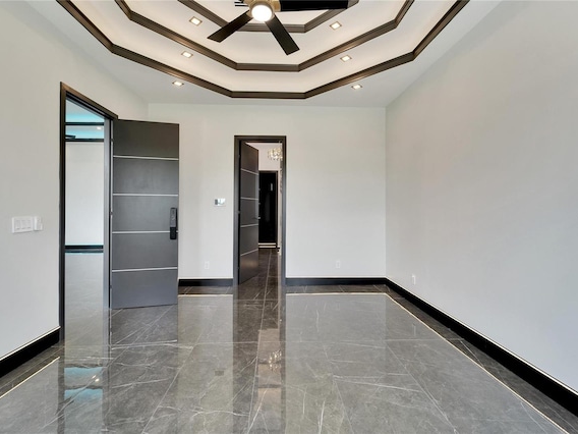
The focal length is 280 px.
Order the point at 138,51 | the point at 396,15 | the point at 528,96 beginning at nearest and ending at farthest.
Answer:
the point at 528,96 → the point at 396,15 → the point at 138,51

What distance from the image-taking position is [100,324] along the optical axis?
10.0ft

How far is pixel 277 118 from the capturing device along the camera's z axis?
4.58 m

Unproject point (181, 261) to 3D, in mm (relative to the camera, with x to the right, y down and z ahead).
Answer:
(-1721, 708, 4517)

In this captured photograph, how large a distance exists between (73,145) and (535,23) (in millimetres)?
9265

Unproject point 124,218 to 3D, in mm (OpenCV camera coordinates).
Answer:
(-2082, 18, 3574)

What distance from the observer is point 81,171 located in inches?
296

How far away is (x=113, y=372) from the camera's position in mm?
2151

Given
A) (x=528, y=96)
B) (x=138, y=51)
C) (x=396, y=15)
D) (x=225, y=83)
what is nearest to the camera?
(x=528, y=96)

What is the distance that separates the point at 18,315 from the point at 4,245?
583mm

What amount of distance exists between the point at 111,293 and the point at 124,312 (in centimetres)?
32

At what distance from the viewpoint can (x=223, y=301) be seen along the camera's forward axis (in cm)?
383

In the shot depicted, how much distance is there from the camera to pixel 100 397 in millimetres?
1848

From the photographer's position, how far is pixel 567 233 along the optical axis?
1.75 metres

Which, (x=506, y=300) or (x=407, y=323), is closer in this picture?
(x=506, y=300)

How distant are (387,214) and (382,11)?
275 centimetres

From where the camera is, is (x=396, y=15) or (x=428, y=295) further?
(x=428, y=295)

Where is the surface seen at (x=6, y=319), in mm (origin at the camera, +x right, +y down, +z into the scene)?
(-2139, 774, 2143)

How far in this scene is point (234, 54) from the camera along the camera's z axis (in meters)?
3.57

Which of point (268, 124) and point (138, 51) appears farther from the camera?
point (268, 124)

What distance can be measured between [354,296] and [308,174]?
2024 mm

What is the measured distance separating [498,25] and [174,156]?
141 inches

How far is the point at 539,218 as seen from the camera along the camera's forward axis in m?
1.93
